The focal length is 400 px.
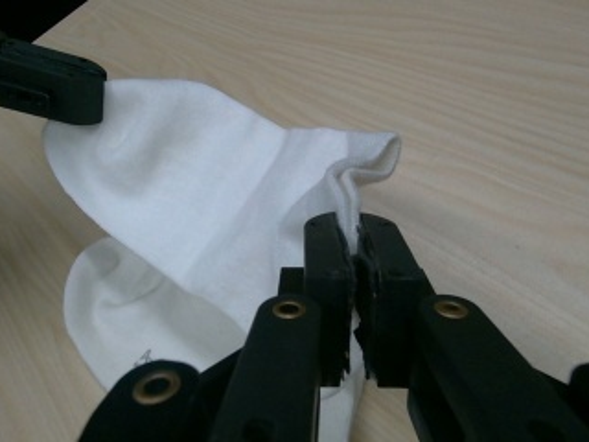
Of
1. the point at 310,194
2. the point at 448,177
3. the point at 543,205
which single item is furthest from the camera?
the point at 448,177

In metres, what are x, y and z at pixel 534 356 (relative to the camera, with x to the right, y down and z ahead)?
(0.096, 0.054, 0.155)

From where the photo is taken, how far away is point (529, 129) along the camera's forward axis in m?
0.208

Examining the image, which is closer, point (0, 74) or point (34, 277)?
point (0, 74)

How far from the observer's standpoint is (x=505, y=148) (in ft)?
0.675

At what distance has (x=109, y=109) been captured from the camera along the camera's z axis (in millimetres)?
178

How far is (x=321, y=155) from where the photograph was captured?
0.144 meters

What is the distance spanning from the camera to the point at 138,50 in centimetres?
35.5

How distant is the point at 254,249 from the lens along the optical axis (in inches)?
5.68

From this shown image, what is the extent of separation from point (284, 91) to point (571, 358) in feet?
0.729

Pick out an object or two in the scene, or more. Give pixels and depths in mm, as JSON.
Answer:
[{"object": "sock", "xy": [199, 185], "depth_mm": 177}]

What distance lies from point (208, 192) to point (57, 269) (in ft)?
0.450

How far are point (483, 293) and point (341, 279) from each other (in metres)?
0.124

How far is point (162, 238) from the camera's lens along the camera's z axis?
0.172 meters

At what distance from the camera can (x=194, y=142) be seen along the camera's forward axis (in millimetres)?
179

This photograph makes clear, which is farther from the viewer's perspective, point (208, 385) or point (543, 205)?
point (543, 205)

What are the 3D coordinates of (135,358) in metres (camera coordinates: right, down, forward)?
(-0.079, 0.068, 0.202)
